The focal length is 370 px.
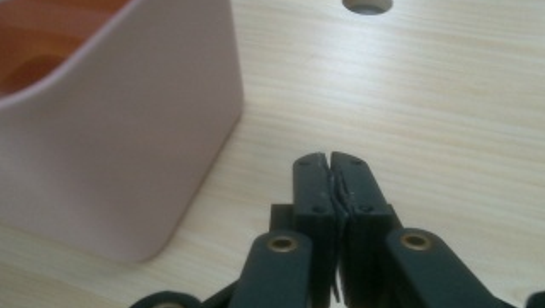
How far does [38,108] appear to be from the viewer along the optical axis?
116 millimetres

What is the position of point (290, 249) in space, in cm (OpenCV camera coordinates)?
(0.3, 1.8, 6.9)

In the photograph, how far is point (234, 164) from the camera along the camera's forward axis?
9.74 inches

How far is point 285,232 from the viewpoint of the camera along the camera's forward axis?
0.242 feet

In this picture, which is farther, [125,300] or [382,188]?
[382,188]

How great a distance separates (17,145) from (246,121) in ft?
0.52

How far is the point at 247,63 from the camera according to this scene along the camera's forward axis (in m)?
0.31

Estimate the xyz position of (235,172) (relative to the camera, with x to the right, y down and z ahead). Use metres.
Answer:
(-0.024, 0.012, 0.243)

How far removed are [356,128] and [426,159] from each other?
51mm

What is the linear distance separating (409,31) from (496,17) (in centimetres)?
8.2

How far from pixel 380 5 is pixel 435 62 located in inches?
4.29

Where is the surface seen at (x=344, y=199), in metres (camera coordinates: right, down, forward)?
(0.016, 0.010, 0.083)

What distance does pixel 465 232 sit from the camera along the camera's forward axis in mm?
204

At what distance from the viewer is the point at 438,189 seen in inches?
8.74

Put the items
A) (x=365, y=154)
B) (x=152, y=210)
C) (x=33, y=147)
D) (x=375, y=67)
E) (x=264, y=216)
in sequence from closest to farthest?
(x=33, y=147)
(x=152, y=210)
(x=264, y=216)
(x=365, y=154)
(x=375, y=67)

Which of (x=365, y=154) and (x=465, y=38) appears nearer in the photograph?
(x=365, y=154)

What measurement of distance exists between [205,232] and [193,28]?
114 millimetres

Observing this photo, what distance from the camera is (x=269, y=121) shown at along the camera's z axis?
267mm

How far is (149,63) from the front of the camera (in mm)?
158

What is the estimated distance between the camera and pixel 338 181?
0.09 m

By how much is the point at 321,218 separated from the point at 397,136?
190 mm

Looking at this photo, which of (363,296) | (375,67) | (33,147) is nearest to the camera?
(363,296)
